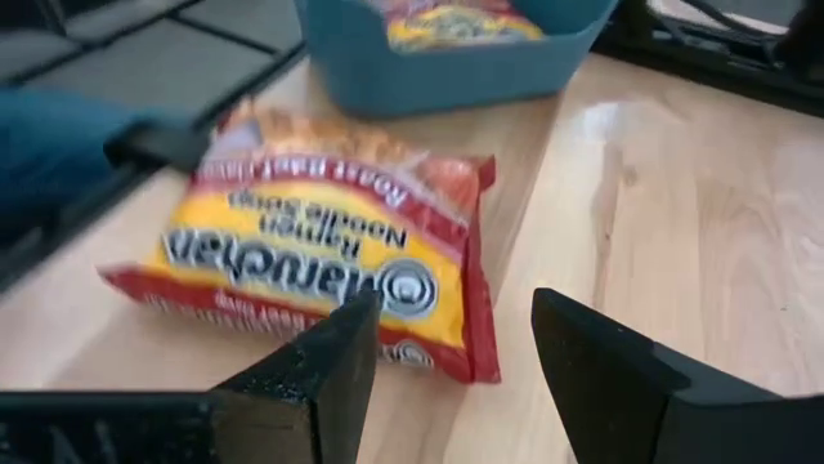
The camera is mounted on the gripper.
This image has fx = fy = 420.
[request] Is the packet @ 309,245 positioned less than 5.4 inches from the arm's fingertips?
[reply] yes
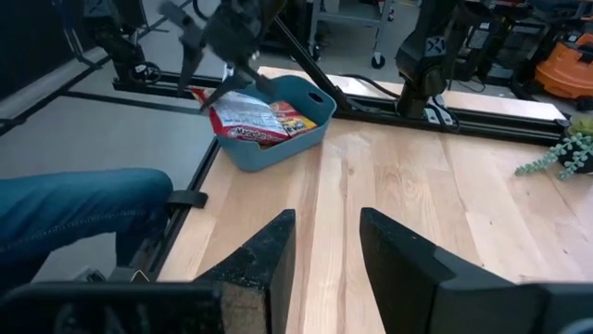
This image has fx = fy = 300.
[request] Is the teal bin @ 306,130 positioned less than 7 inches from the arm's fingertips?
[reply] no
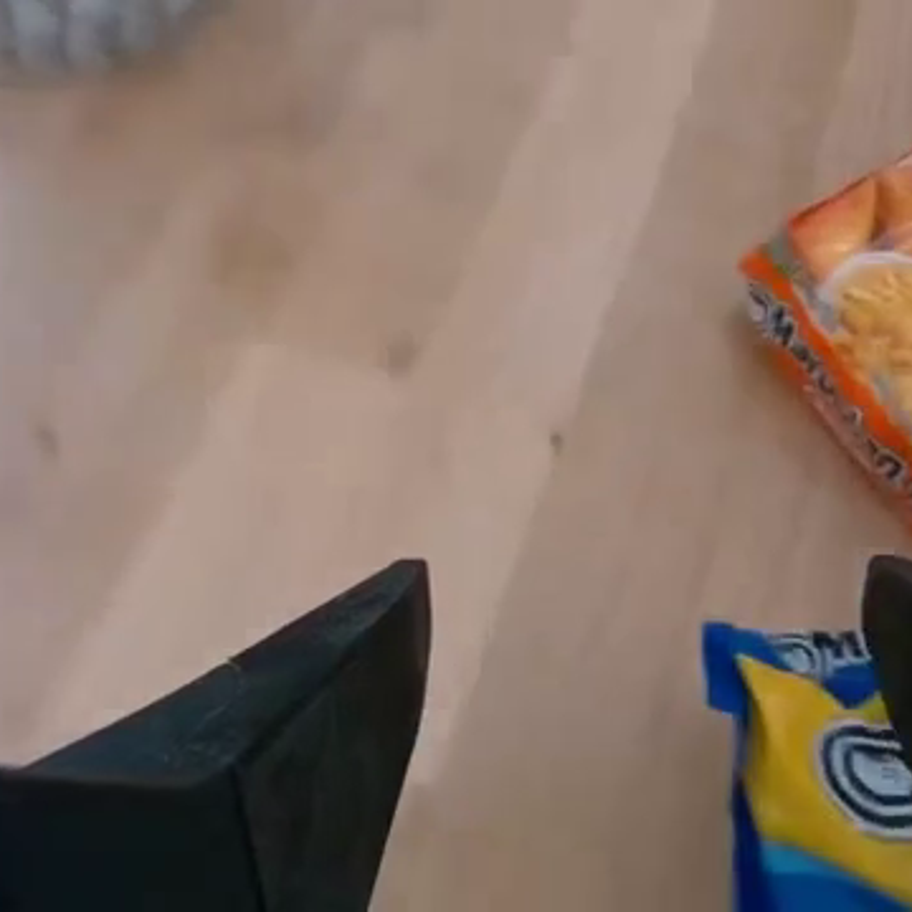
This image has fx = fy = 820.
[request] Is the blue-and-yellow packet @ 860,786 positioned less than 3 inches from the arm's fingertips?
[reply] yes
